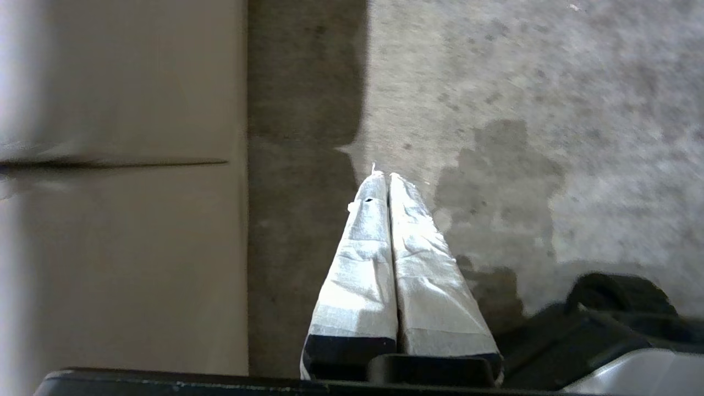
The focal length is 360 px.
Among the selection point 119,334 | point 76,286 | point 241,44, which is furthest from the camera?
point 241,44

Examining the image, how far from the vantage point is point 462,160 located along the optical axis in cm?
52.1

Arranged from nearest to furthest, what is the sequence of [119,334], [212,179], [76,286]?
[76,286], [119,334], [212,179]

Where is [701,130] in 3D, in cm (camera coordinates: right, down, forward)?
(49.0, -10.5, 49.6)

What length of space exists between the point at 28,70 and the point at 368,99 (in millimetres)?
427

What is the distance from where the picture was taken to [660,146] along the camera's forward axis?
50.2 centimetres

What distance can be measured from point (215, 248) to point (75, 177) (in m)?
0.16

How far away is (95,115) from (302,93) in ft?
1.25

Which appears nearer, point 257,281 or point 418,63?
point 418,63

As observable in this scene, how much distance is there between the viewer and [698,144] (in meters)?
0.50

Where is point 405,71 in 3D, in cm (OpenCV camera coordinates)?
(7.6, -19.2, 51.0)

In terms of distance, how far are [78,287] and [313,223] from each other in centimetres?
38.9

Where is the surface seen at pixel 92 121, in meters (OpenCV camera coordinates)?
(-0.119, -0.038, 0.161)

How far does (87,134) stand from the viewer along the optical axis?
0.16 m

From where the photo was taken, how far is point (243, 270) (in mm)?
388

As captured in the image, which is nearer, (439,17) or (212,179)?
(212,179)

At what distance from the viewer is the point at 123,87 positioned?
178 millimetres

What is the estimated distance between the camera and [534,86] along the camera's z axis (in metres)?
0.50

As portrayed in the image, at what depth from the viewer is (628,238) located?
521mm

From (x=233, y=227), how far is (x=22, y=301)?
0.22 metres

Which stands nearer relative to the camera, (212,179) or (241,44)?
(212,179)

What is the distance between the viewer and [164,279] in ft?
0.75

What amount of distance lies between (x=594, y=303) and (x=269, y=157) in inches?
20.16
